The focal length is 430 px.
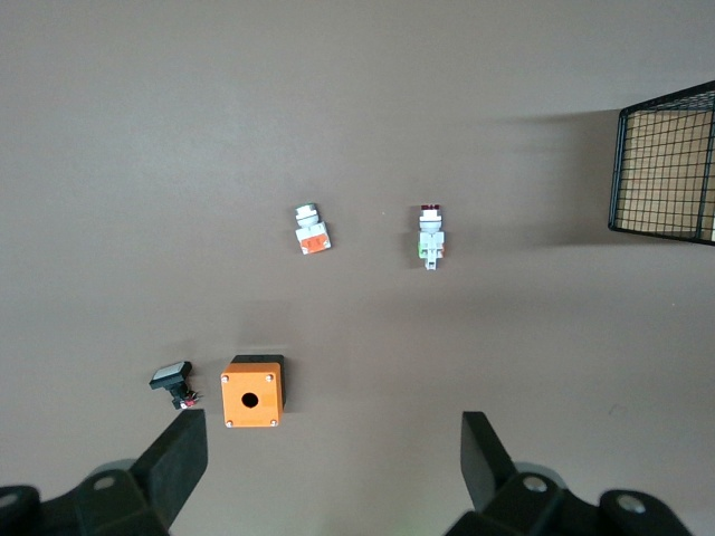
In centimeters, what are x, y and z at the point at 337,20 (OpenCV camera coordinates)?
(-2.9, -31.5, 53.7)

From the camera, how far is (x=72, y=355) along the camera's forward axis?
24.42 inches

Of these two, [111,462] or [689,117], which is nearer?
[689,117]

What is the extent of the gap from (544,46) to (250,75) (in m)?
0.375

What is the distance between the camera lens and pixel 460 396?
63.6 centimetres

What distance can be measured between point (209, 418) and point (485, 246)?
0.473 m

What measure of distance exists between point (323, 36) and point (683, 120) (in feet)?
1.418

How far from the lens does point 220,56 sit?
544mm

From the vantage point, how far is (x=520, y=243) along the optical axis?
593mm

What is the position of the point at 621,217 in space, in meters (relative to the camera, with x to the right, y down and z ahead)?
(0.345, -0.074, 0.569)

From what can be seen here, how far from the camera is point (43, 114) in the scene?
1.822ft

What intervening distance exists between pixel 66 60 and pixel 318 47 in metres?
0.320

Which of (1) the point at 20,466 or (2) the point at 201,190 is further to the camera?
(1) the point at 20,466

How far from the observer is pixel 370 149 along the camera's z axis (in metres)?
0.568

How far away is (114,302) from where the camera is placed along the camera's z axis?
23.83 inches

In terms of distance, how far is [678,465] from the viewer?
0.659 meters

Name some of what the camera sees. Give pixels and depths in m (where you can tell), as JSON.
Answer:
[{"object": "orange box", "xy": [251, 392], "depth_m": 0.567}, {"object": "red button", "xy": [430, 237], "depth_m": 0.558}, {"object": "black-stemmed button", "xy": [173, 381], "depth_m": 0.598}, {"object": "black wire basket", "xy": [665, 180]}]
